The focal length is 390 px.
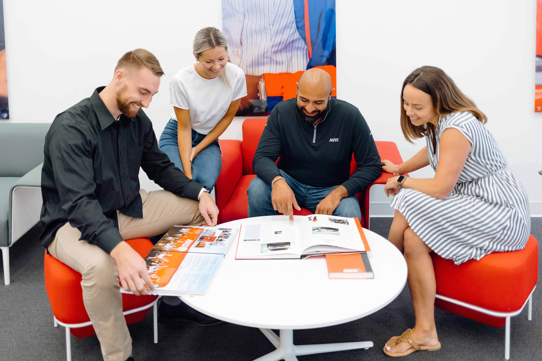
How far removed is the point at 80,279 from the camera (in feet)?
4.85

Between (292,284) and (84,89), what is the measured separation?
2.78 metres

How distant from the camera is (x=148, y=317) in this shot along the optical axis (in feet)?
6.65

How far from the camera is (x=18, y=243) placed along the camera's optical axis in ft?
9.46

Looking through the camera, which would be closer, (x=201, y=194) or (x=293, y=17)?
(x=201, y=194)

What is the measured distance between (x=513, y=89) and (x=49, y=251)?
3296 millimetres

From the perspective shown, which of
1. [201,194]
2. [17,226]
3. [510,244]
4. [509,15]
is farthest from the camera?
[509,15]

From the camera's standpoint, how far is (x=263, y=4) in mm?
2973

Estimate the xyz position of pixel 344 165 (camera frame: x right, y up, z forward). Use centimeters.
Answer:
(42, 9, 228)

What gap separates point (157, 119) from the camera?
10.8 ft

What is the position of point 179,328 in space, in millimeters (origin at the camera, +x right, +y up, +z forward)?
(-450, -729, 1921)

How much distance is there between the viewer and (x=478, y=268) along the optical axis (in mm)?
1577

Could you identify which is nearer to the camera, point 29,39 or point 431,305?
point 431,305

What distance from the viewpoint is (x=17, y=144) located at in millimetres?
2926

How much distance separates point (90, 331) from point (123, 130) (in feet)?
2.84

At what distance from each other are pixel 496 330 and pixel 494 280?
471mm

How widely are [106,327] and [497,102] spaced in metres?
3.12

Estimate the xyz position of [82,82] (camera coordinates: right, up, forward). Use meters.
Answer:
(-1.56, 0.81, 3.24)

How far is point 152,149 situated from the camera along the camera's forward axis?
1971mm

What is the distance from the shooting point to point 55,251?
152cm

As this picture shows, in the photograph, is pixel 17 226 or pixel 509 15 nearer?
pixel 17 226

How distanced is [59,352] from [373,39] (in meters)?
2.86

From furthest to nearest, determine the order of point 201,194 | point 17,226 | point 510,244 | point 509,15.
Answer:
1. point 509,15
2. point 17,226
3. point 201,194
4. point 510,244
